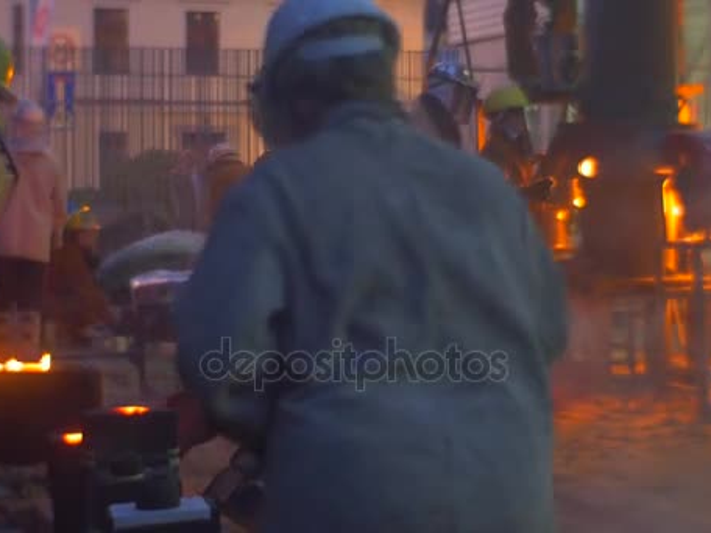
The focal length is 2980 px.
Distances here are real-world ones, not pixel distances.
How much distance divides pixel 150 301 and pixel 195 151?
35.6ft

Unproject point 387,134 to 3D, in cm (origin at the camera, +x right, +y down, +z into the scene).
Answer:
(5, -23, 512)

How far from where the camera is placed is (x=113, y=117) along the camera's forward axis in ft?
162

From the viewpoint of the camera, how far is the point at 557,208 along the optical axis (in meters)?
19.5

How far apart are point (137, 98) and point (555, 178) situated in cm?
3099

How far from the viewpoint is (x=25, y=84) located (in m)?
47.4

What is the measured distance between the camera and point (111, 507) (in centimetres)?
816

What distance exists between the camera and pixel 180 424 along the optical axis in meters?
9.78

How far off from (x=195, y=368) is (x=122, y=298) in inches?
906

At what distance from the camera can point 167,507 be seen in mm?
8011

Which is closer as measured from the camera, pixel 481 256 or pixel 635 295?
pixel 481 256

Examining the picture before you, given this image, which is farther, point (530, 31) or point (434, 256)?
point (530, 31)

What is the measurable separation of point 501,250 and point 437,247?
220mm

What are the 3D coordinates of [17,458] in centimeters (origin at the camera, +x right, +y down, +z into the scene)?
(-130, 74, 1149)

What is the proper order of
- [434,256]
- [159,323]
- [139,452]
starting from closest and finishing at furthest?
1. [434,256]
2. [139,452]
3. [159,323]

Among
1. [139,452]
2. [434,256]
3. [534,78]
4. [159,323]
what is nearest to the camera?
[434,256]

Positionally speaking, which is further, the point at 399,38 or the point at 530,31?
the point at 530,31

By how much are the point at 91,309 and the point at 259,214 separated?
21.7 metres

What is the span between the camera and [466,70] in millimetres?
20703

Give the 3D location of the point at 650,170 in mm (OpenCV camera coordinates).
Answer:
(1816, -589, 18340)

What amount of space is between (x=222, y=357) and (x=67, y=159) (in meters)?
42.8

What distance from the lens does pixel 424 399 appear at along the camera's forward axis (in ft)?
15.9

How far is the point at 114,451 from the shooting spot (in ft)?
28.7
